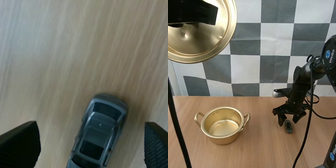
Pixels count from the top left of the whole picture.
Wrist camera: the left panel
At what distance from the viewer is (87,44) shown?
118mm

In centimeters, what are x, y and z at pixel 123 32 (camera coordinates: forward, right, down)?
(11.1, 2.3, -3.1)

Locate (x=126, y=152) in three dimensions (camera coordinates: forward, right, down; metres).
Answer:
(0.133, 0.030, 0.048)

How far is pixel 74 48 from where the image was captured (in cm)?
12.1

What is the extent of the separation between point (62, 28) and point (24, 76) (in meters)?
0.042

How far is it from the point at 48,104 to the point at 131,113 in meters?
0.057

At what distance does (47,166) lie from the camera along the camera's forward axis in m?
0.152

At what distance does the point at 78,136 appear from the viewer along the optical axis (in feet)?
0.410

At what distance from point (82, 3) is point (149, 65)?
55mm

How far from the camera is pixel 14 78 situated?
0.137 m

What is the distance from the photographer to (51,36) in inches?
4.81

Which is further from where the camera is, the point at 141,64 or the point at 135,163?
the point at 135,163

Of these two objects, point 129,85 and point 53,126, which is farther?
point 53,126

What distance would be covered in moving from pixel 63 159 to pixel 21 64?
75mm

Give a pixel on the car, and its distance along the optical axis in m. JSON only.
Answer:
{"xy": [98, 140], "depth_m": 0.119}

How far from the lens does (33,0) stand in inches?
4.68

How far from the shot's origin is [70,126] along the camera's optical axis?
0.137 metres
